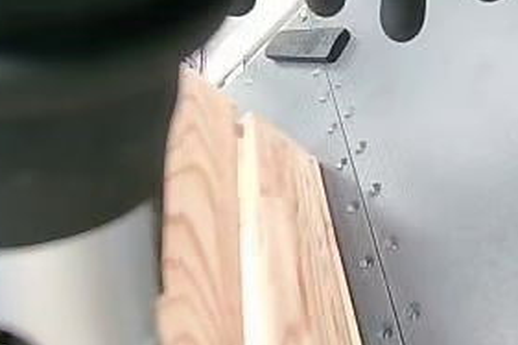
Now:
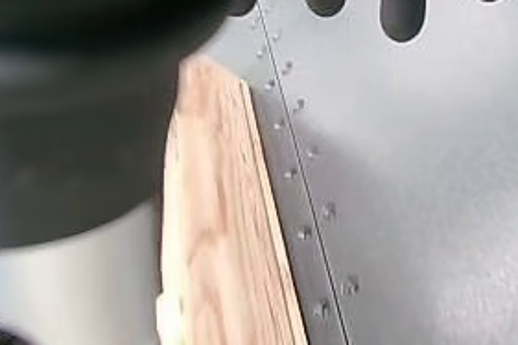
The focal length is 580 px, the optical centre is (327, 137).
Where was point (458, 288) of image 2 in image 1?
out of view
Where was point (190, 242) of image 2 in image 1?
[278, 342]
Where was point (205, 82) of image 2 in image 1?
[281, 158]
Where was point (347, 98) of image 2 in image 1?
[430, 189]
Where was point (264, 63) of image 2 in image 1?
[335, 140]
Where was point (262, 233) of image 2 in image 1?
[341, 330]
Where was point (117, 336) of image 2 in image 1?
on the gripper
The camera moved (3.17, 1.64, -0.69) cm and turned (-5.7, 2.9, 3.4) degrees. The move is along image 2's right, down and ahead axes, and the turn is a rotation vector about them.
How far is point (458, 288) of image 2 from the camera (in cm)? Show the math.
Same point in image 1: out of view, so can't triangulate
Depth by eye: about 22.9 cm
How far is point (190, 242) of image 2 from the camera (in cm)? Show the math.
Same point in image 1: (278, 342)
Lens distortion: small
With the camera's turn undone = (278, 342) rotated by (5.7, -2.9, -3.4) degrees = (260, 283)
Shift in x = 260 - 190 = 70 px
Pixels from centre = 260 - 327 = -67 px
Depth = (focal length * move right - pixels from centre * move ahead) / shift = (580 * 3.17 - (-67) * (-0.69)) / 70 = (1838.6 - 46.23) / 70 = 1792.37 / 70 = 25.6 cm
